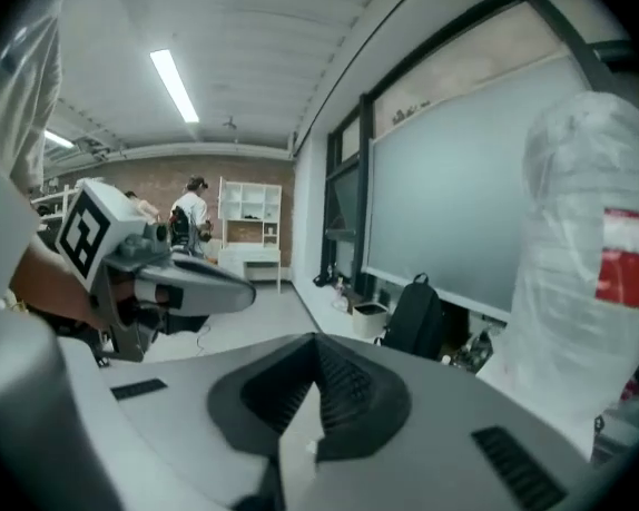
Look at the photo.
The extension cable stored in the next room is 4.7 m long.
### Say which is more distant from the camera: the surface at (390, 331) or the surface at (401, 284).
surface at (401, 284)

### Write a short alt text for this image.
Wrist-camera view of a workspace with large windows

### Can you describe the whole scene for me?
A wide-angle camera looks over a gripper into a bright room with a white ceiling, strip lights and a brick wall at the back. People stand near a white shelving unit in the distance, and another device with a black-and-white marker is on the left. Large dark-framed windows run along the right, with a black backpack below them and a plastic-wrapped object in front.

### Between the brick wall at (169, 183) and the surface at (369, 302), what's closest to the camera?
surface at (369, 302)

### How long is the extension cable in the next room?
4.7 m

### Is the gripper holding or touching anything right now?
A thin, pale, pointed piece shows between its dark fingers, but it isn't clear what it is.

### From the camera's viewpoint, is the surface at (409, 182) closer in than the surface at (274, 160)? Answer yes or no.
yes

